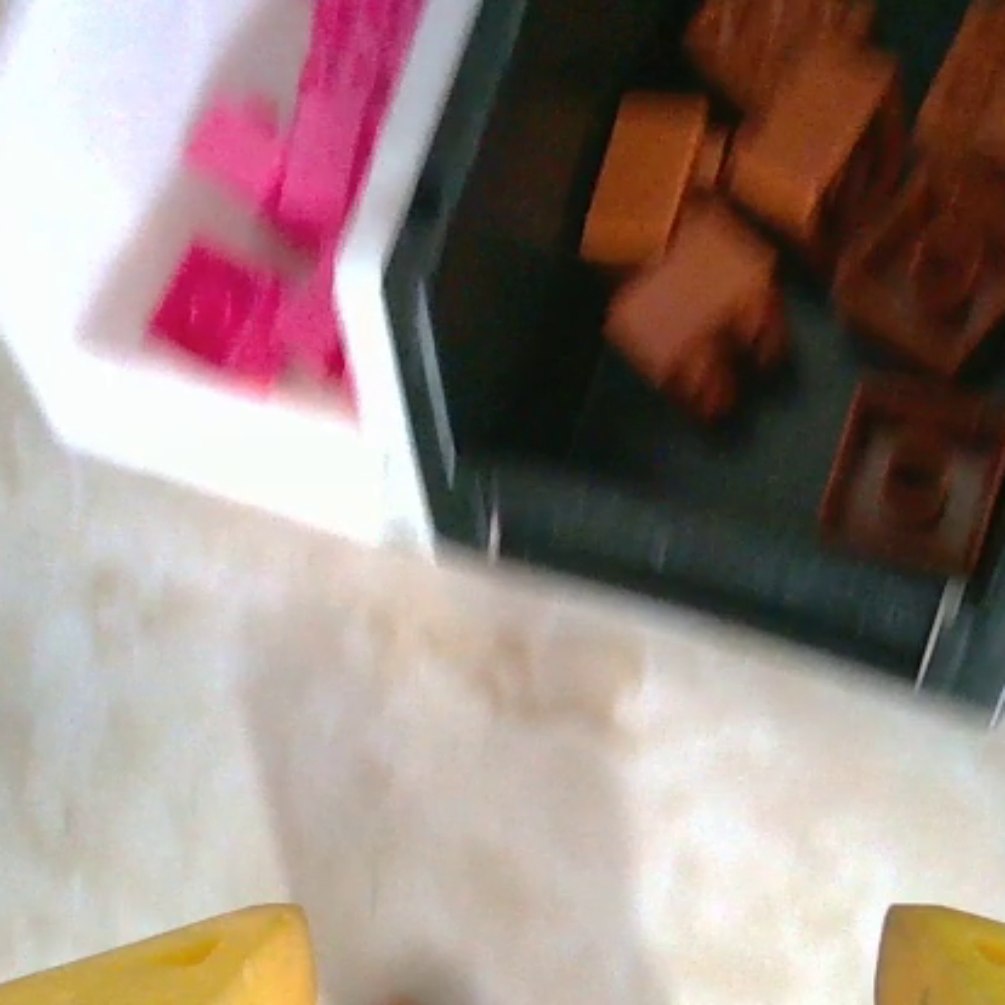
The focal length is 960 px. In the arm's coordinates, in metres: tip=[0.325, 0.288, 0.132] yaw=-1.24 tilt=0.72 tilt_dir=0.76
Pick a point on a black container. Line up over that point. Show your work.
Black container: pixel (678, 523)
Spot straight below the gripper: (787, 855)
Gap right in the image: about -0.011 m
Gap up in the image: about 0.064 m
Image right, in the arm's axes = (cos(yaw), sin(yaw)) = (cos(-1.24), sin(-1.24)) = (0.325, -0.946)
Image up, in the arm's axes = (-sin(yaw), cos(yaw)) = (0.946, 0.325)
Move = gap right * image right + gap up * image up = -0.011 * (0.325, -0.946) + 0.064 * (0.946, 0.325) = (0.057, 0.031) m
Goal = tip + move = (0.325, 0.288) + (0.057, 0.031) = (0.382, 0.319) m
Length of the move = sqrt(0.057^2 + 0.031^2) = 0.065 m
Already lined up (within 0.02 m)? 0.065 >= 0.02, so no
